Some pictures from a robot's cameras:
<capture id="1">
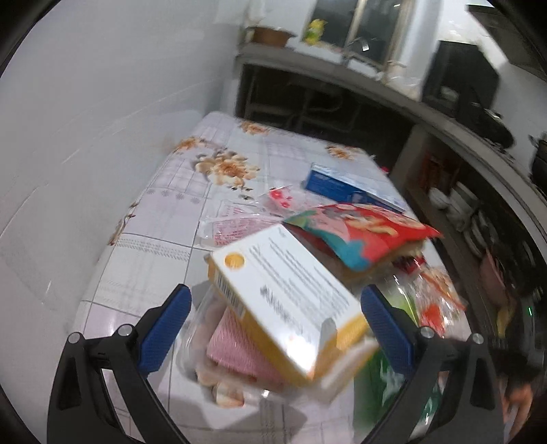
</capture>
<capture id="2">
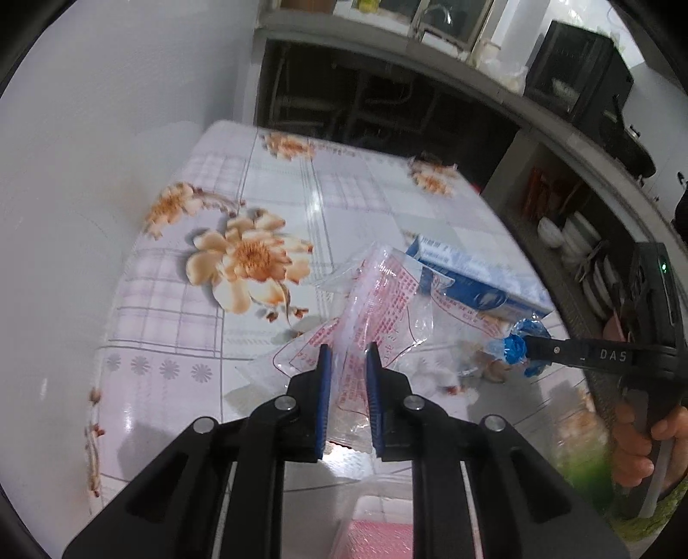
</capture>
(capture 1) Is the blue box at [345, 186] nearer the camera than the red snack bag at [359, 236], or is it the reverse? The red snack bag is closest.
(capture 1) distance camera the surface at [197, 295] I'd say 0.201 m.
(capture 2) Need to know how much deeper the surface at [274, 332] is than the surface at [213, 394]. About 0.045 m further away.
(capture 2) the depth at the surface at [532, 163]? The surface at [532, 163] sits about 0.707 m away.
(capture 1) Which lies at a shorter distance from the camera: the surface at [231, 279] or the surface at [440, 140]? The surface at [231, 279] is closer.
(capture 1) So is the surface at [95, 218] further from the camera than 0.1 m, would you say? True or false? True.
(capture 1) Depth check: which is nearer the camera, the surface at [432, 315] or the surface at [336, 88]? The closer one is the surface at [432, 315].
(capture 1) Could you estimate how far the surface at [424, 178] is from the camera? Roughly 0.862 m.
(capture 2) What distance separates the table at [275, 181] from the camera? That's 0.325 m.
